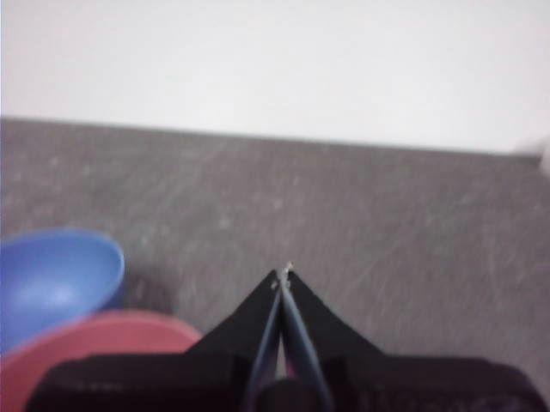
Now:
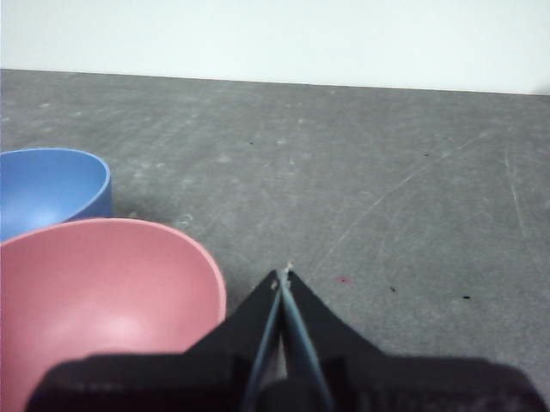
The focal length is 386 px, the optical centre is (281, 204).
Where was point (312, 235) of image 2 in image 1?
hidden
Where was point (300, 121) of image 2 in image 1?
[295, 181]
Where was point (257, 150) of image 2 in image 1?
[255, 214]
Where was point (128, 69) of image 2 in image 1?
[133, 122]
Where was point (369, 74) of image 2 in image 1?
[360, 132]
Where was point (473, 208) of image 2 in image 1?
[452, 280]
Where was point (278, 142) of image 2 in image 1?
[275, 205]
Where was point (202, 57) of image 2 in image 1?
[204, 112]
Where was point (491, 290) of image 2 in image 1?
hidden
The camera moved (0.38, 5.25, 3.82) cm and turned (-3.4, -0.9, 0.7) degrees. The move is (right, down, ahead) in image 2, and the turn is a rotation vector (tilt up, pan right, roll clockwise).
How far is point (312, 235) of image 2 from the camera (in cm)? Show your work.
Same point in image 1: hidden, so can't triangulate
Estimated depth ≈ 35.5 cm
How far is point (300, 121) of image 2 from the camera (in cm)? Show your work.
Same point in image 1: (295, 181)
Lens distortion: small
Without the rotation = (295, 181) rotated by (3.4, 0.9, -0.7) degrees = (301, 158)
Parallax in y = 158 − 121 = 37 px
Pixels from centre = 158 − 204 = -46 px
Depth = (focal length × move down − pixels from centre × move ahead) / parallax = (386 × 5.25 − (-46) × 3.82) / 37 = (2026.5 − (-175.72)) / 37 = 2202.22 / 37 = 59.5 cm
